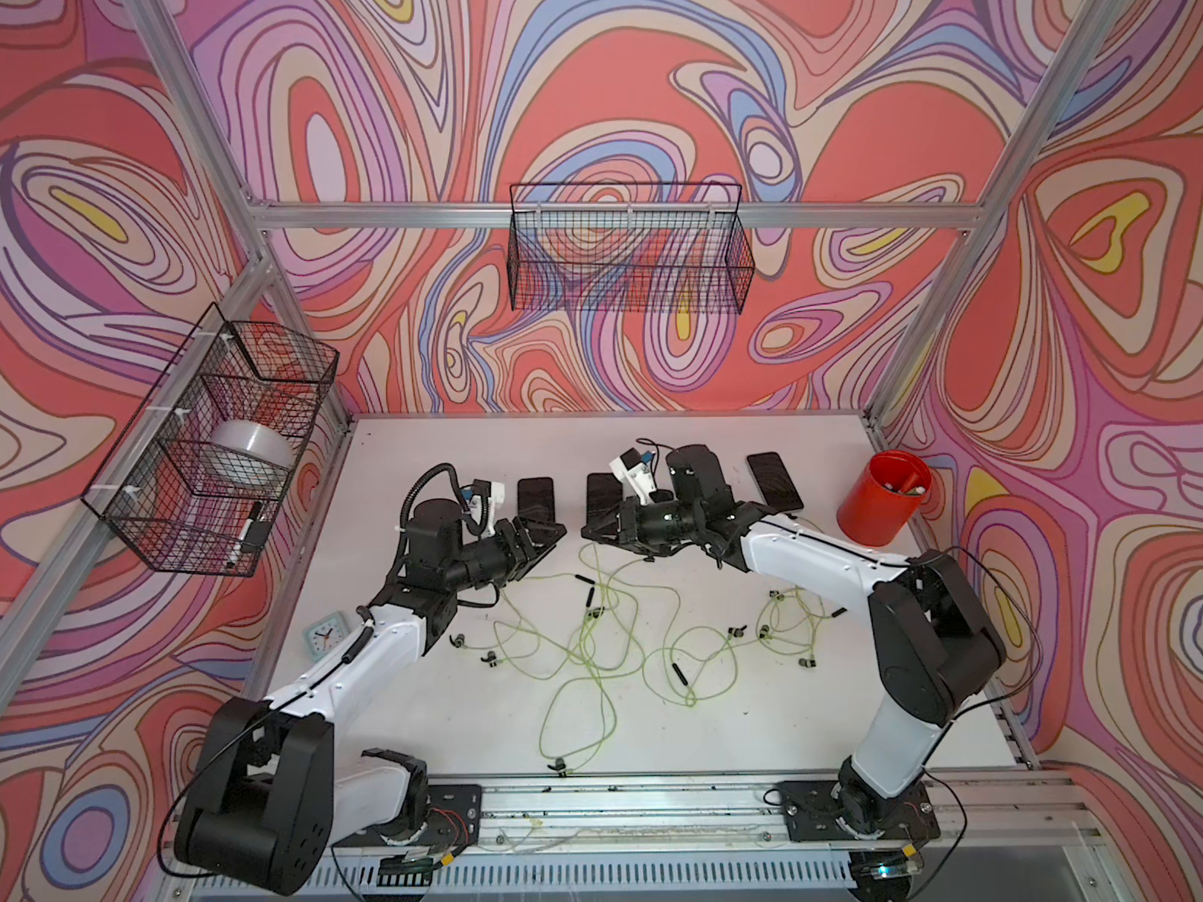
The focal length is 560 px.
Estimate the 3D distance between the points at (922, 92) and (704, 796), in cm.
104.3
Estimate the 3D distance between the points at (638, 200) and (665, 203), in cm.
4.4
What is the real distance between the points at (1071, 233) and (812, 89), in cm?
40.5
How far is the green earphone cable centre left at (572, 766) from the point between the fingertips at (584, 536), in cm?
32.6
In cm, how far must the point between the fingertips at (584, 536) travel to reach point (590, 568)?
16.1
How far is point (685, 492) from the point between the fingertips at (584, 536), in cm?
18.3
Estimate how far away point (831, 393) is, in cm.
124.5
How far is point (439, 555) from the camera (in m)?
0.657
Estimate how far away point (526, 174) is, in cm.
89.1
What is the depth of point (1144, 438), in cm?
66.2
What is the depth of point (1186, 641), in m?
0.622
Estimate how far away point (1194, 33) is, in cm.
61.0
